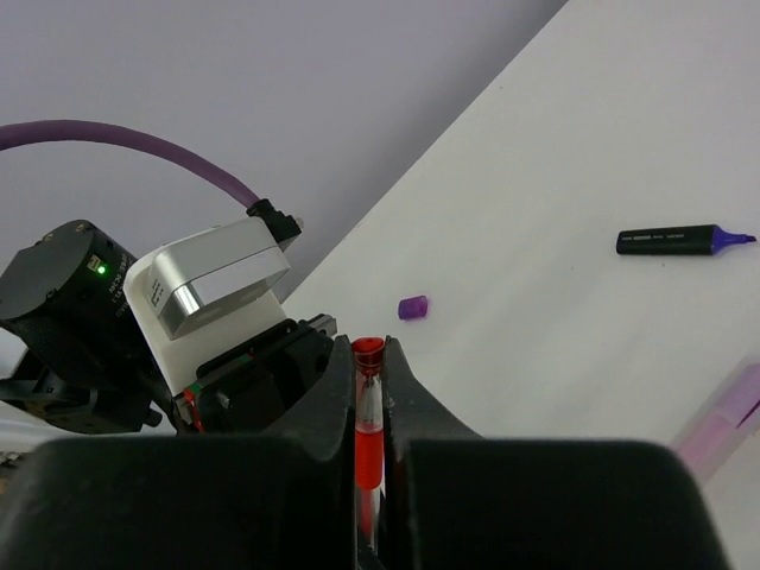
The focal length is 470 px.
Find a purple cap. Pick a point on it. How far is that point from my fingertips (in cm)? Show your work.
Where the fingertips would meet: at (371, 351), depth ≈ 14.9 cm
Purple cap: at (415, 306), depth ≈ 52.6 cm
Ahead = object depth - fingertip depth = 52.6 - 14.9 = 37.7 cm
Right of the fingertips ≈ 4.4 cm
Down from the fingertips ≈ 0.3 cm
Straight-line distance = sqrt(ahead^2 + right^2 + down^2) = sqrt(37.7^2 + 4.4^2 + 0.3^2) = 38.0 cm
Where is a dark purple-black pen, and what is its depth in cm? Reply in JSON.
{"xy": [677, 241], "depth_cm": 38.3}
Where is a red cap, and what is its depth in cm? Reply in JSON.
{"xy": [368, 349], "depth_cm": 13.4}
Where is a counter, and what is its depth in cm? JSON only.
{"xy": [570, 178], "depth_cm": 50.4}
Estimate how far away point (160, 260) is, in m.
0.15
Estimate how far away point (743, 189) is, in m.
0.39
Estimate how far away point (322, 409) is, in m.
0.09
